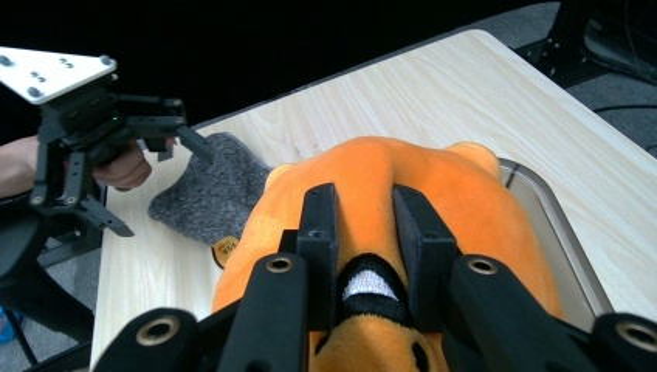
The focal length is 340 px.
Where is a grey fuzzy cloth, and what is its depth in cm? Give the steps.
Location: (203, 206)
Endpoints: (182, 234), (252, 155)
Apparent size = √((252 − 182)² + (234 − 155)²) = 106 px
Real size ≈ 12.1 cm
Distance from the camera = focal length × real size / apparent size = 340 × 12.1 / 106 = 38.8 cm
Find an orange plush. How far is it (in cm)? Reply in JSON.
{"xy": [372, 343], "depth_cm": 7.0}
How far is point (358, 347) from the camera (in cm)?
7.0
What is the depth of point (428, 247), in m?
0.07
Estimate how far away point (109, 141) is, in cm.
30.0
